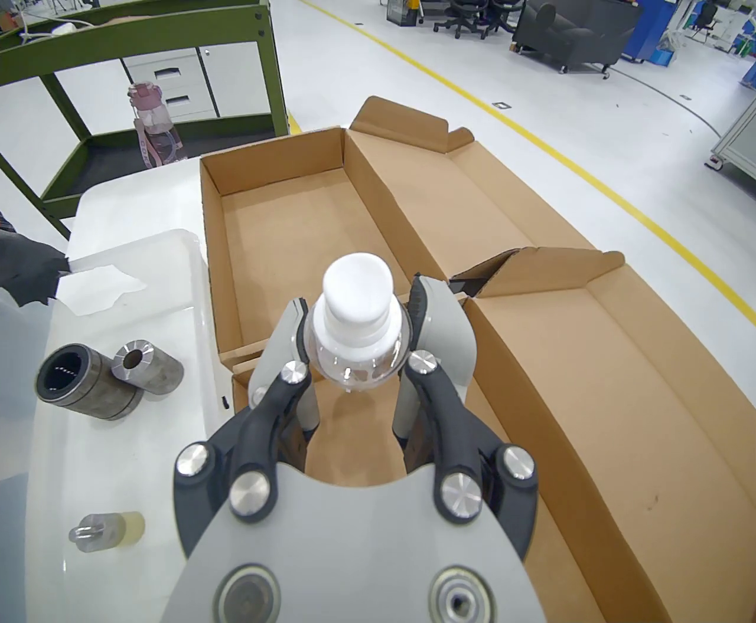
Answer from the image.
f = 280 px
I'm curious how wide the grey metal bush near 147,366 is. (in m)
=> 0.040m
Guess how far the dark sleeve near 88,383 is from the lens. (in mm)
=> 217mm
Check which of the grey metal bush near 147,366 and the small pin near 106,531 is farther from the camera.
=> the grey metal bush
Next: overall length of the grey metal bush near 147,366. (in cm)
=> 6.1cm
